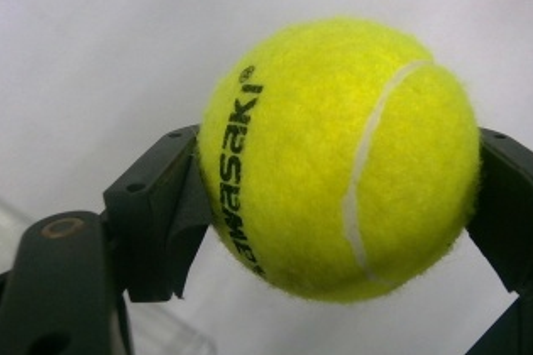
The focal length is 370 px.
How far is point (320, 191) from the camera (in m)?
0.060
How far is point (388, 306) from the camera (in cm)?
21.2
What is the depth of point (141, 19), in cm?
17.2
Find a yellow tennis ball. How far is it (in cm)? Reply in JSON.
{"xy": [337, 137], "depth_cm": 5.9}
